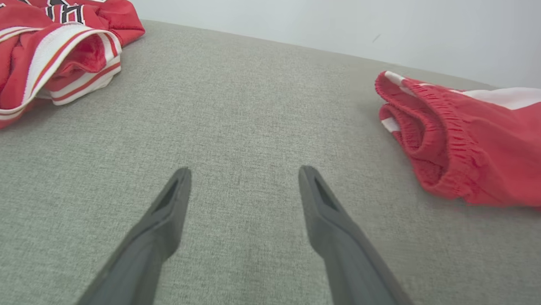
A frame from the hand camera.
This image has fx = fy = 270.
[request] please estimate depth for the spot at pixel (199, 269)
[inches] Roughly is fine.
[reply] 6 in
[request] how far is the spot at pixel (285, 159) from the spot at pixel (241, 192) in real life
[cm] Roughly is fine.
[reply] 5 cm
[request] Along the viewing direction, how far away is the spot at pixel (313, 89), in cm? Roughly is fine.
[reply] 30 cm
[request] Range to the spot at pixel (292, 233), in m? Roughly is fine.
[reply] 0.17 m
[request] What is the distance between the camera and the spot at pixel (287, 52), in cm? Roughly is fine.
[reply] 38 cm
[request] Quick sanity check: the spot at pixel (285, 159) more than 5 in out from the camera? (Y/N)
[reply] Y
